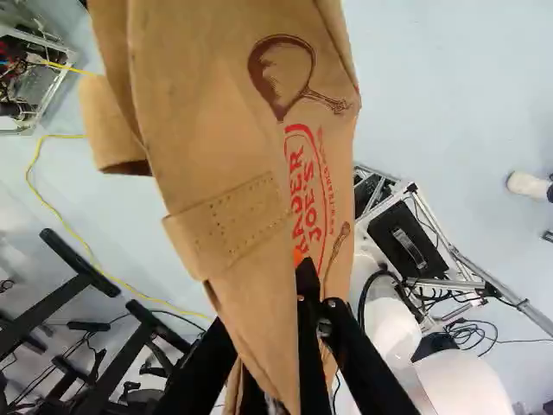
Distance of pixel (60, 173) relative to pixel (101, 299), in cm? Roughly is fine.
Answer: Just about 88 centimeters.
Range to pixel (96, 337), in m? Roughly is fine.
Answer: It's 1.54 meters away.
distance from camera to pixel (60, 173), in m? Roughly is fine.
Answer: Approximately 1.11 meters.
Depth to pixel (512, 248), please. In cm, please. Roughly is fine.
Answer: Approximately 122 centimeters.
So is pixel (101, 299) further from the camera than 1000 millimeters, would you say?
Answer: Yes
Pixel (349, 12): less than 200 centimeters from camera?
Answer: Yes
